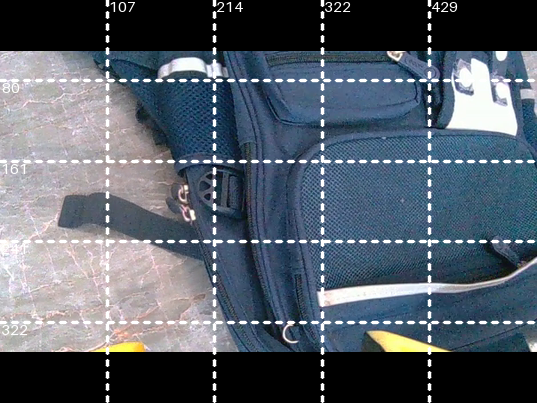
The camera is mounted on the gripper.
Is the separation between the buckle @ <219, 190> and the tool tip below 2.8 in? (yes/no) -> No
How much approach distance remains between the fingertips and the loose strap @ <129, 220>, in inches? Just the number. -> 7.2
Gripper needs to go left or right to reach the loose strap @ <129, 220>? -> left
